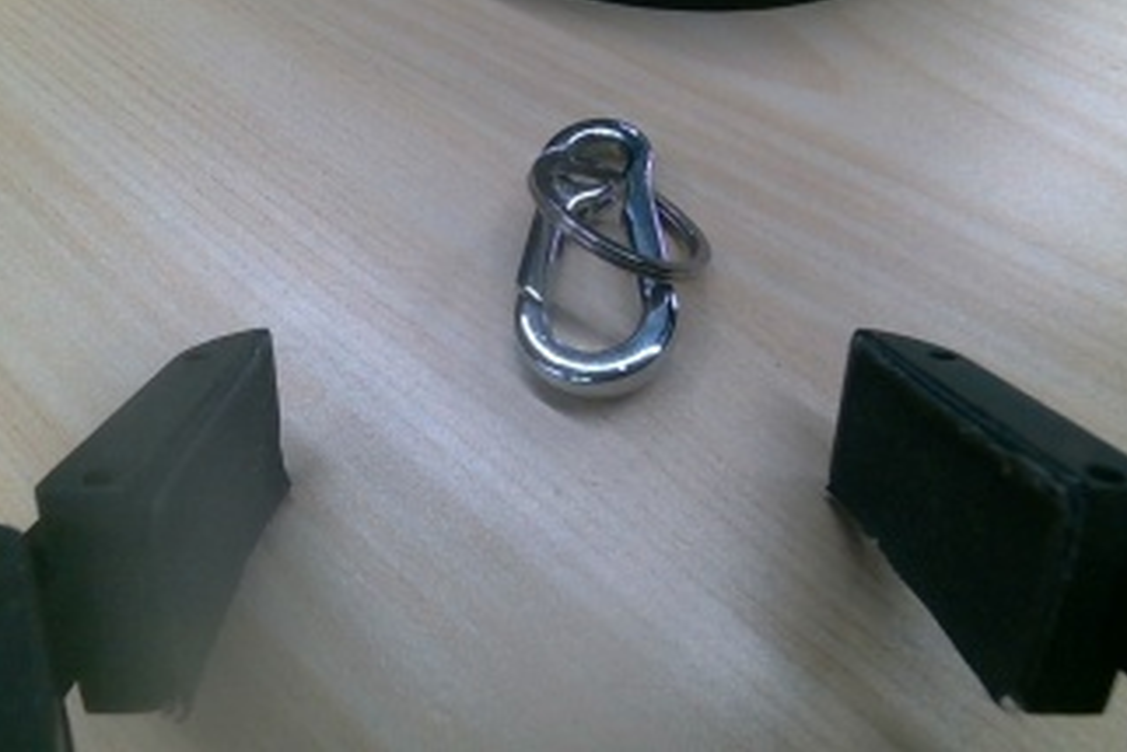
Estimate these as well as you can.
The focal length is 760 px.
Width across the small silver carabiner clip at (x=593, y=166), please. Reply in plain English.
From the image, the width of the small silver carabiner clip at (x=593, y=166) is estimated at 1.1 in.
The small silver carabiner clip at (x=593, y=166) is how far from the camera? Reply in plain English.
The z-distance from the camera to the small silver carabiner clip at (x=593, y=166) is 5.0 in.
